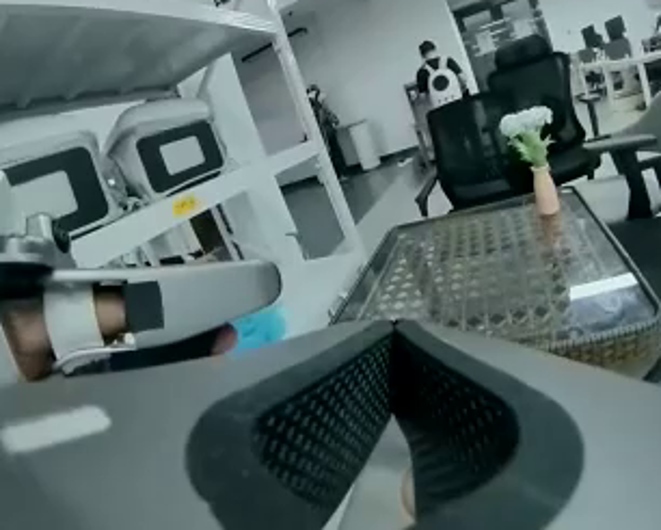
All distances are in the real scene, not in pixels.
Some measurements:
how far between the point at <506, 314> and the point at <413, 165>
Approximately 3.89 m.

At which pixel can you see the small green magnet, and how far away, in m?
This photo doesn't show any small green magnet.

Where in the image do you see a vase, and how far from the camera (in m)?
<547, 191>, 0.71 m

